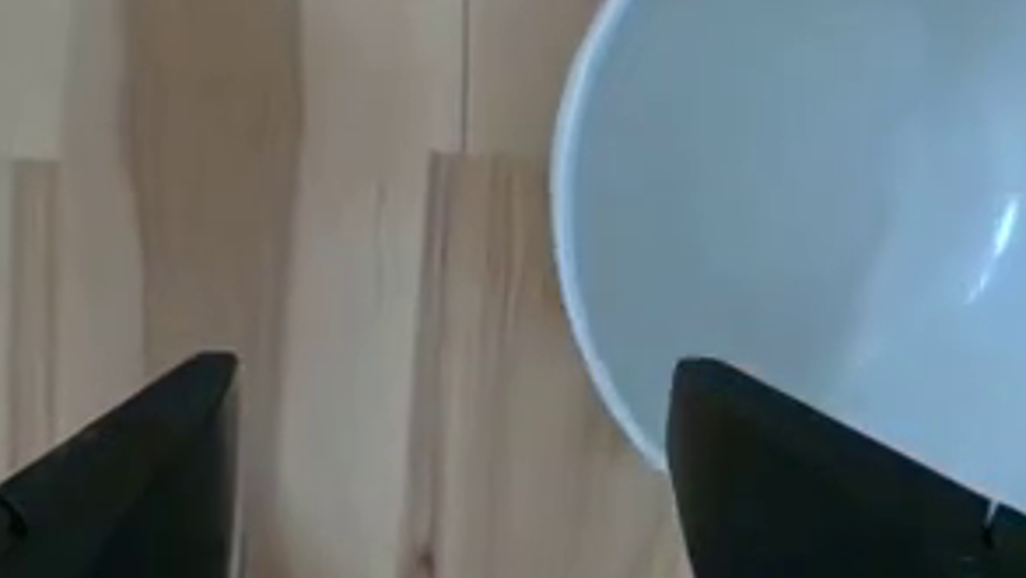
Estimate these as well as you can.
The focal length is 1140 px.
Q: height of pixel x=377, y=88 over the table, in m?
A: 0.000
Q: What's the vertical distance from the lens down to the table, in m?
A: 0.274
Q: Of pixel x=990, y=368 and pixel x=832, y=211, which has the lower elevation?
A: pixel x=832, y=211
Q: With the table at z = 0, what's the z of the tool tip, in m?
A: 0.170
